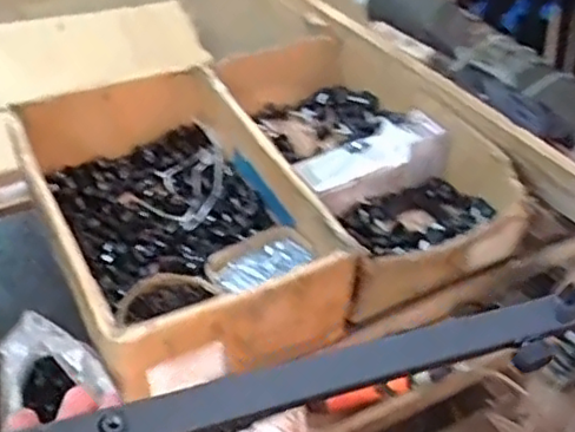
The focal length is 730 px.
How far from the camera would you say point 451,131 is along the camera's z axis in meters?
1.214

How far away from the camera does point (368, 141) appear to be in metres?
1.275

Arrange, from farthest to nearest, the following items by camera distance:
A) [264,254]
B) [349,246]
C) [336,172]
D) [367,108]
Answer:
1. [367,108]
2. [336,172]
3. [264,254]
4. [349,246]

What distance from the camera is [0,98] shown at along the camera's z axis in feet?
8.060

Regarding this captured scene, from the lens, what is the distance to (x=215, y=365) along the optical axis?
0.946 meters

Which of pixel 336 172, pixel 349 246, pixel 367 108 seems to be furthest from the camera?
pixel 367 108

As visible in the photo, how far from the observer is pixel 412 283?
105.1 centimetres

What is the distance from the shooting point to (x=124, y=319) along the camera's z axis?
963 millimetres

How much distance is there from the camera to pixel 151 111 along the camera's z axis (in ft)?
4.155

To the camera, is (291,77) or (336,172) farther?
(291,77)

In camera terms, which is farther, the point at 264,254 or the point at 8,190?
the point at 8,190

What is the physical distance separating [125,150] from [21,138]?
0.780ft

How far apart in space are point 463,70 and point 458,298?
455mm

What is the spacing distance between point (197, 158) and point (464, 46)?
553 millimetres

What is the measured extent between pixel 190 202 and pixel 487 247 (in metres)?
0.479

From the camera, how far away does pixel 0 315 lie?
43.52 inches

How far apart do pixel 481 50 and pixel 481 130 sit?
0.217m

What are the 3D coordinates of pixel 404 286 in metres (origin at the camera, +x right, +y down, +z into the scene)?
(0.169, 0.101, 1.049)

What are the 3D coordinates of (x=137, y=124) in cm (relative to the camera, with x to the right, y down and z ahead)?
(-26.5, -16.1, 128.3)

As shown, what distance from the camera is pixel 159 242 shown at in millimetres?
1169

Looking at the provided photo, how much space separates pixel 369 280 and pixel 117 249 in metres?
0.409

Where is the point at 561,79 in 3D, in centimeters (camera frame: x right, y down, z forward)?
(46.2, -22.9, 122.3)

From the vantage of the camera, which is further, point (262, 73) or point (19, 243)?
point (262, 73)
